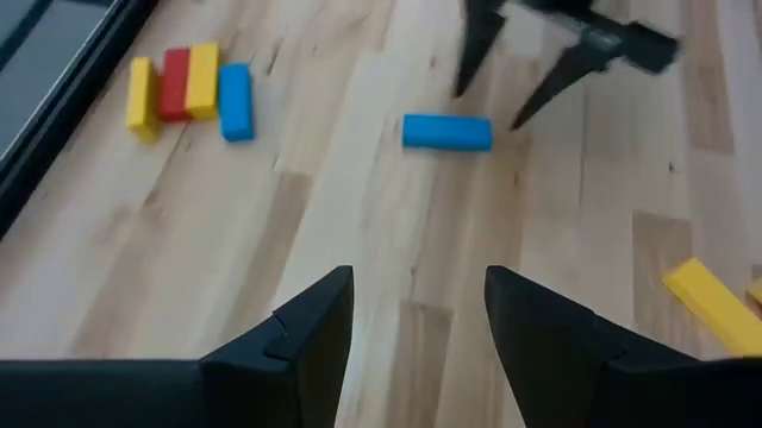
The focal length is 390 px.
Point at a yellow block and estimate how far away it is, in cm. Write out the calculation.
Location: (710, 301)
Edges: (705, 323), (733, 295)
Size in pixels = √((733 - 705)² + (323 - 295)²) = 40 px
Actual size ≈ 2.9 cm
Depth = focal length · actual size / size in pixels = 390 · 2.9 / 40 = 28.3 cm
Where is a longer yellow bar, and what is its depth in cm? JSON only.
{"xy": [144, 79], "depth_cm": 33.4}
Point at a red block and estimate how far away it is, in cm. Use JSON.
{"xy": [173, 113], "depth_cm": 33.8}
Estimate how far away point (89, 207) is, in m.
0.32
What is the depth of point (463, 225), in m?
0.31
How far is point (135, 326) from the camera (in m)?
0.28
